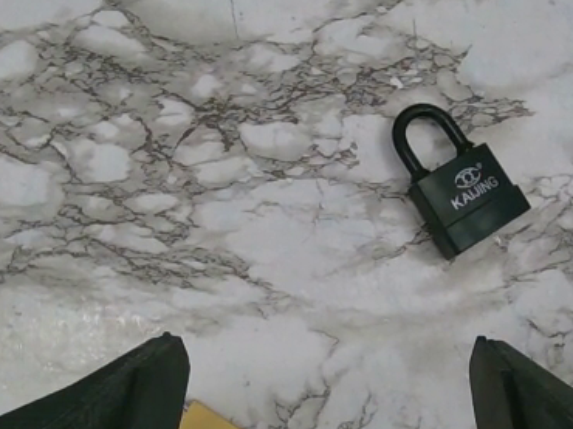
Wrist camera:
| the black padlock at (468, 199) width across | 5.5 cm. |
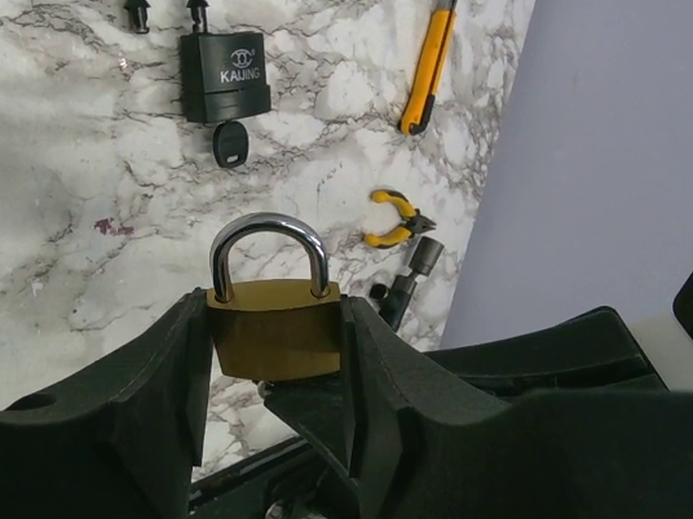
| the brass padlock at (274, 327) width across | 3.6 cm. |
